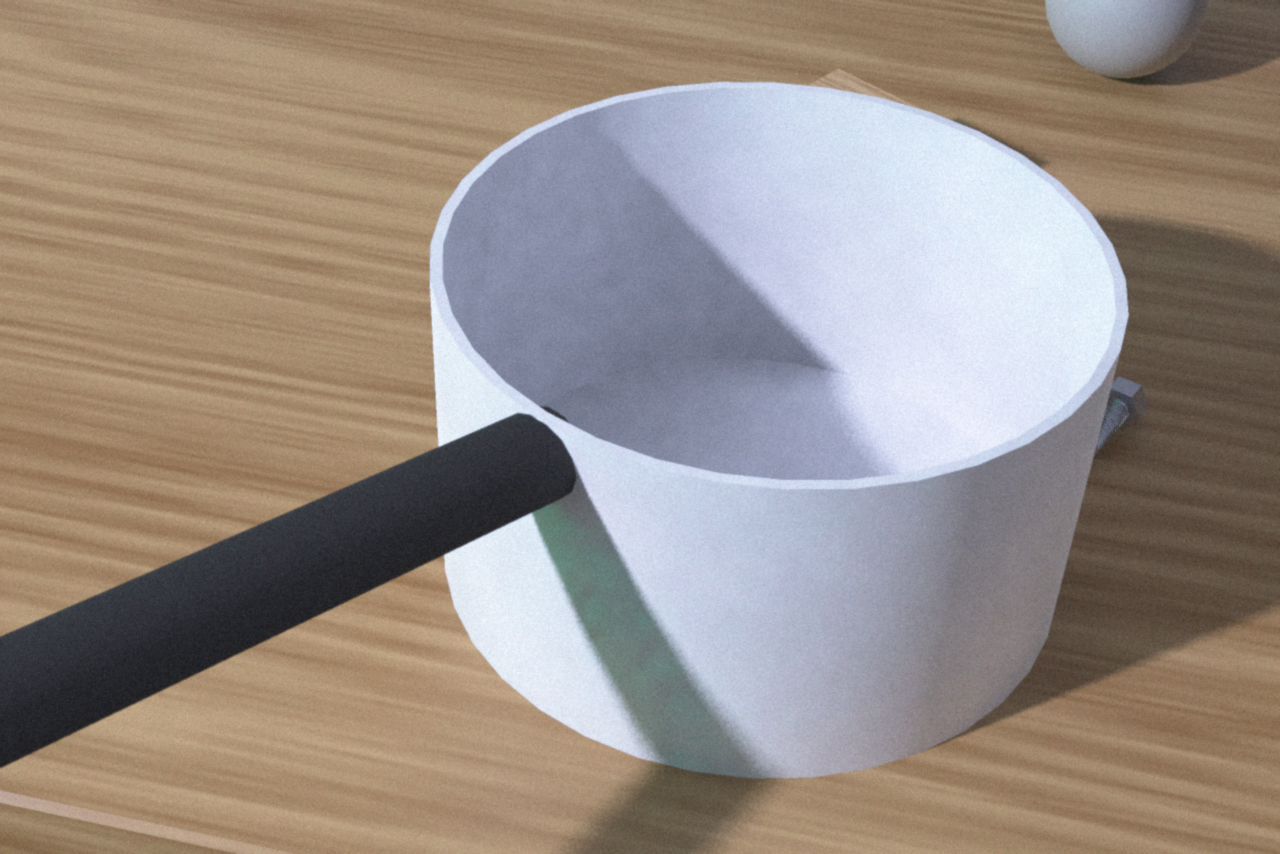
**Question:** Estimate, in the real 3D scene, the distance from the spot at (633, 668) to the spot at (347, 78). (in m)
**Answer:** 0.331 metres

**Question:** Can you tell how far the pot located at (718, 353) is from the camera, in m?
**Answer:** 0.677 metres

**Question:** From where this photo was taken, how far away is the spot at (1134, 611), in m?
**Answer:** 0.607 metres

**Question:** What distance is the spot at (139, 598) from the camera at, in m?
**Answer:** 0.430 metres

